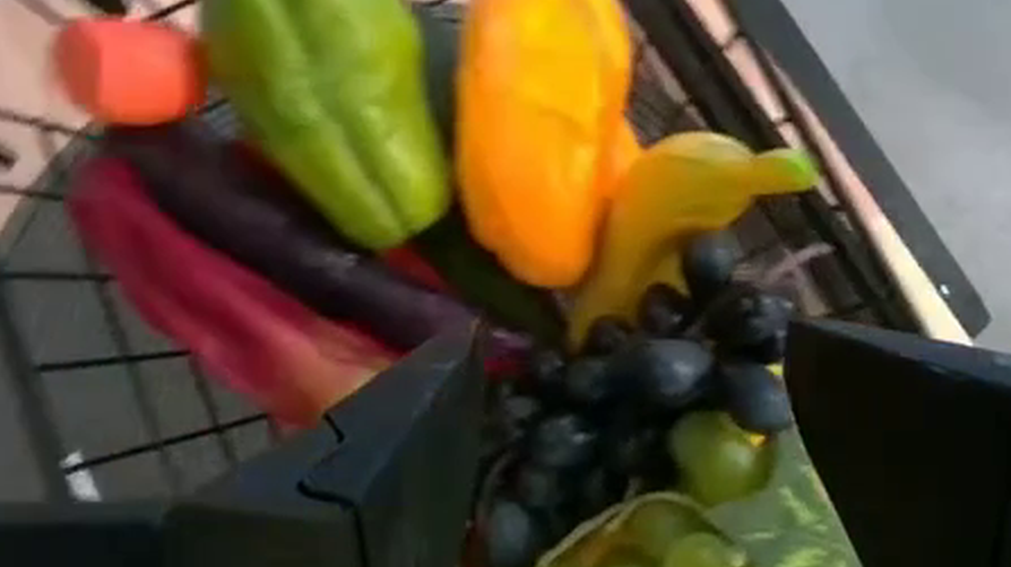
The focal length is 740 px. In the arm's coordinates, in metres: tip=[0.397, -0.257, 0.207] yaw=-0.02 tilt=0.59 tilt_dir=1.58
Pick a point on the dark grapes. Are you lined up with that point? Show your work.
Dark grapes: pixel (638, 389)
Going straight down, the gripper lands at: (615, 371)
Offset right in the image ≈ 0.006 m
Offset up in the image ≈ -0.006 m
Image right, in the arm's axes = (cos(yaw), sin(yaw)) = (cos(-0.02), sin(-0.02)) = (1.000, -0.020)
Image up, in the arm's axes = (-sin(yaw), cos(yaw)) = (0.020, 1.000)
Move = offset right * image right + offset up * image up = 0.006 * (1.000, -0.020) + (-0.006) * (0.020, 1.000) = (0.006, -0.006) m
Goal = tip + move = (0.397, -0.257) + (0.006, -0.006) = (0.403, -0.263) m
Length of the move = sqrt(0.006^2 + (-0.006)^2) = 0.008 m
Lined up (within 0.02 m)? 0.008 < 0.02, so yes
